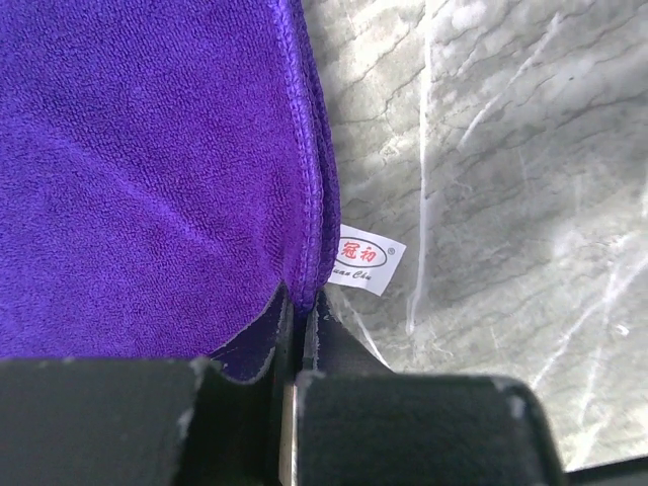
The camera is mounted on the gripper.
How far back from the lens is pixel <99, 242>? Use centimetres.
14.8 centimetres
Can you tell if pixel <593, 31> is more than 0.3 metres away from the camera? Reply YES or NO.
NO
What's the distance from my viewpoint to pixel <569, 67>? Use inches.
4.8 inches
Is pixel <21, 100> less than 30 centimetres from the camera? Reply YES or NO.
YES
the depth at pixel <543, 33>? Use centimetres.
12.0 centimetres
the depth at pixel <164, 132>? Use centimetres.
13.1 centimetres
